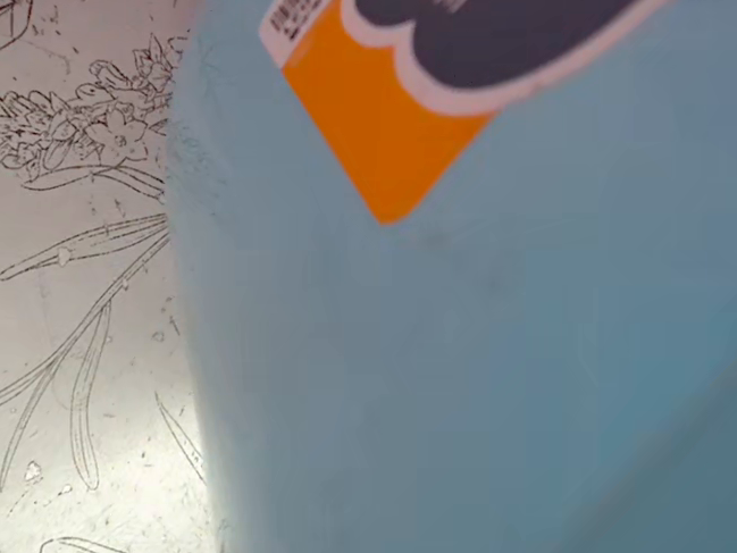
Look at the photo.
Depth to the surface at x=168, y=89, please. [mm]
About 282 millimetres from the camera.

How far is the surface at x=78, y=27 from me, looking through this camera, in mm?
Close to 265 millimetres.

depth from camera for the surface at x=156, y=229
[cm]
I'd estimate 28.7 centimetres.

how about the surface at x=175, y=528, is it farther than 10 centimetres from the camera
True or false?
True

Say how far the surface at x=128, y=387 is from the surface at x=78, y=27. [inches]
About 5.1 inches, straight-line.

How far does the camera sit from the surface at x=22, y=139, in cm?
I'd say 26.1 centimetres.

